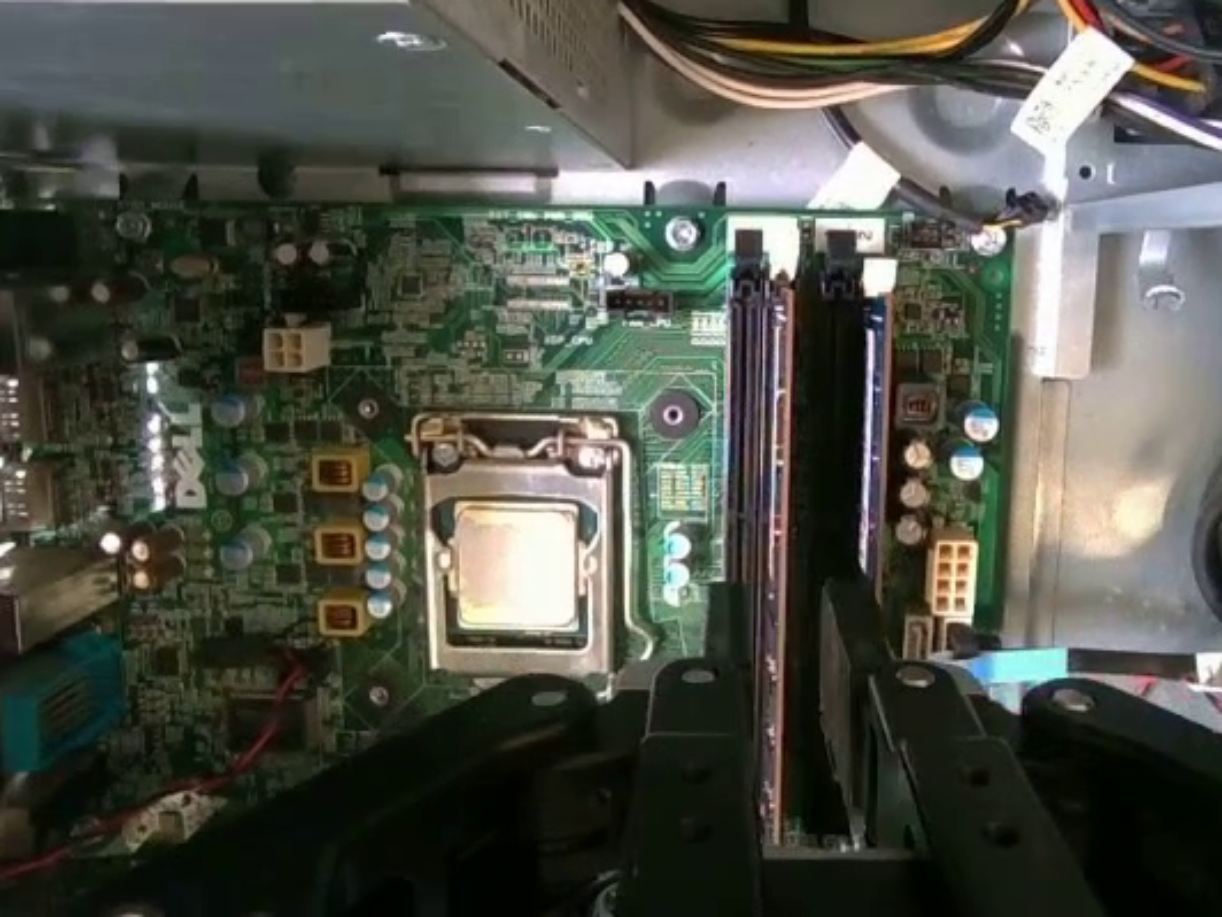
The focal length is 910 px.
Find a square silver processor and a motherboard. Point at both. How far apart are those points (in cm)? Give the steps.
Square silver processor: pixel (515, 550), depth ≈ 22.1 cm
Motherboard: pixel (336, 467), depth ≈ 21.8 cm
Offset across the image ≈ 4.7 cm
Depth offset = 22.1 - 21.8 = 0.3 cm
Total distance = √(offset across the image² + depth offset²) = √(4.7² + 0.3²) = 4.7 cm
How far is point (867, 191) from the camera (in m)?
0.215
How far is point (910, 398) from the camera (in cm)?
21.2
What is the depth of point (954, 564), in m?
0.213
